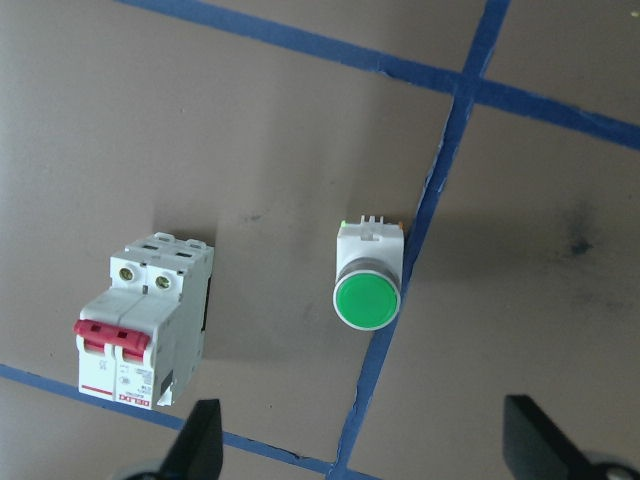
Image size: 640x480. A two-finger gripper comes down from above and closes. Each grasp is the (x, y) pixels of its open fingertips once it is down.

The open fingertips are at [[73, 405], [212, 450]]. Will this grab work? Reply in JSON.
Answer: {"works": false, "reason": "misses"}

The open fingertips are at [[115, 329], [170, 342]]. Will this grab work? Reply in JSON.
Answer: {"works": false, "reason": "too_narrow"}

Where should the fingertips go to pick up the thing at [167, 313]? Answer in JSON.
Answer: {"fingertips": [[69, 306], [220, 347]]}

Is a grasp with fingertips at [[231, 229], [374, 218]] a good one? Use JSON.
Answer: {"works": false, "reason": "slips"}

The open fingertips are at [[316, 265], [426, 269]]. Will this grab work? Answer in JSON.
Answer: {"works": true}

